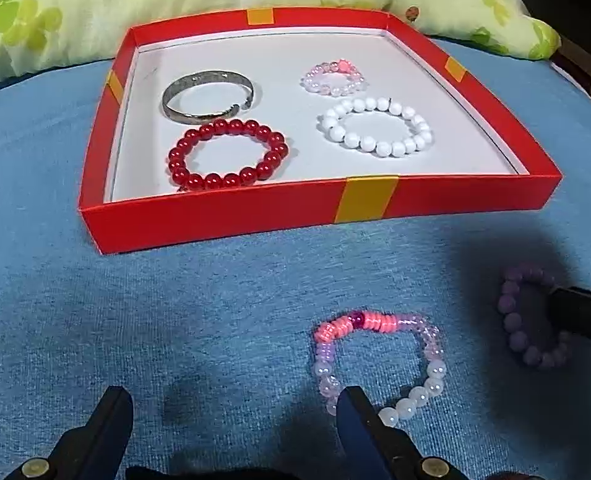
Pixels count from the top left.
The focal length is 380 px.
Please report the distance between the lens and point (530, 258). Measure in cm. Return JSON. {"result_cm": 18.4}
Distance of point (416, 284) from the lens, in cm? Return JSON. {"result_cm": 16.5}
So how far away from us is point (16, 211) in this picture, in cm? Return JSON. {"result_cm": 18.0}
Of point (450, 51) and point (165, 248), which one is farther from the camera? Return JSON. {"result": "point (450, 51)"}
I'm wondering how far point (416, 284) is from point (450, 51). Measure in cm. Return JSON. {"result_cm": 34.5}
How far away does point (496, 376) sit from the point where this was shot, in cm? Return JSON. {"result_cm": 14.1}
How far is point (332, 374) to point (16, 211), in cm? Return JSON. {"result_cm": 19.6}
What's the camera's distance to point (332, 374), in cm? Return JSON. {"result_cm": 13.5}
